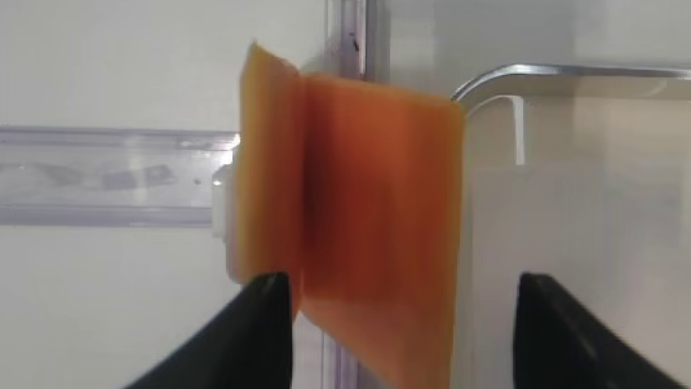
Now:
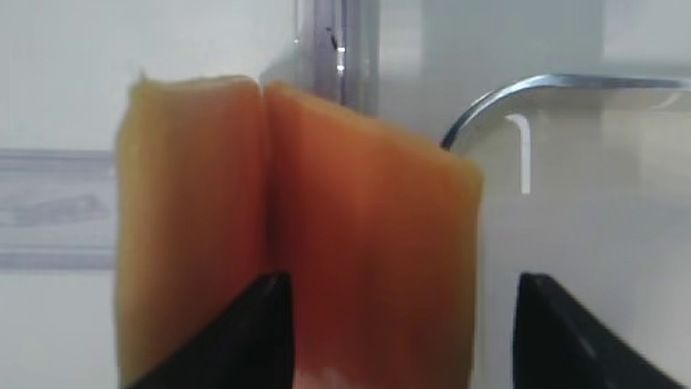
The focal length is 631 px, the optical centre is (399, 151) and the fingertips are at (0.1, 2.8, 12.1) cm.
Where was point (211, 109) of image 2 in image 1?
[285, 80]
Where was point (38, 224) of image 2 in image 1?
[122, 188]
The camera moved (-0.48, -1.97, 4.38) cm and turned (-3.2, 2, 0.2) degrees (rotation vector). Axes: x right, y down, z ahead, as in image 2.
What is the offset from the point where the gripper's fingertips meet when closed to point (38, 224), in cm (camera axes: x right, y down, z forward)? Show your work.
Match in image 1: (122, 188)
Lens distortion: small
Without the rotation = (122, 188) rotated by (3.2, -2, -0.2) degrees = (96, 154)
Shift in y = 154 - 224 = -70 px
Pixels from centre = 154 - 151 = 3 px
Depth = (focal length × move down - pixels from centre × move ahead) / shift = (631 × (-1.97) - 3 × 4.38) / (-70) = (-1243.07 - 13.14) / (-70) = -1256.21 / (-70) = 17.9 cm
Right of the camera ≈ -10.1 cm
Down from the camera ≈ 2.0 cm
Offset = (right, down, depth) - fingertips = (-10.1, 2.0, 17.9) - (0.1, 2.8, 12.1) = (-10.2, -0.8, 5.8) cm
Between the fingers? no
